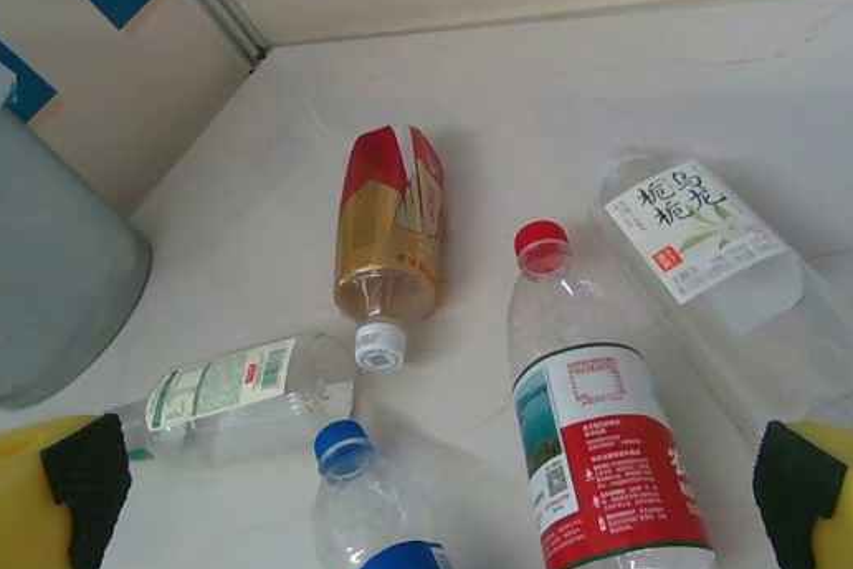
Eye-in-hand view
Input: Towing the white-labelled bottle seen at 230,407 and the red-white bottle seen at 620,523 away from the lens together, is the white-labelled bottle seen at 230,407 the trailing one?
Output: No
Input: Listing them right to left as the camera sees them, which should I name first, the white-labelled bottle seen at 230,407 or the red-white bottle seen at 620,523?
Output: The red-white bottle
Input: If a robot mixed up left and right and fetched what it thought was the right one of the white-labelled bottle seen at 230,407 and the red-white bottle seen at 620,523 in this image, which would it bring, the white-labelled bottle seen at 230,407 or the red-white bottle seen at 620,523?
Output: The white-labelled bottle
Input: In a Cartesian frame with y pointing up over the image, would subtracting the y of the white-labelled bottle seen at 230,407 from the y of the blue Pepsi bottle seen at 377,554 give a negative or positive number?
Output: Negative
